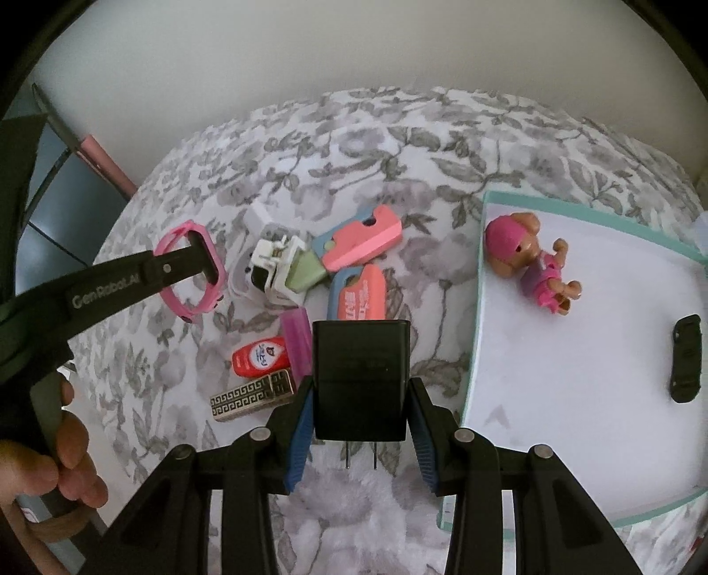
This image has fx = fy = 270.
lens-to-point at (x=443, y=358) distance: 17.4 cm
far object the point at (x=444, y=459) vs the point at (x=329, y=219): the point at (x=329, y=219)
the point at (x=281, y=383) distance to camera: 18.1 cm
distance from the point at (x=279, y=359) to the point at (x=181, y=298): 17.9 cm
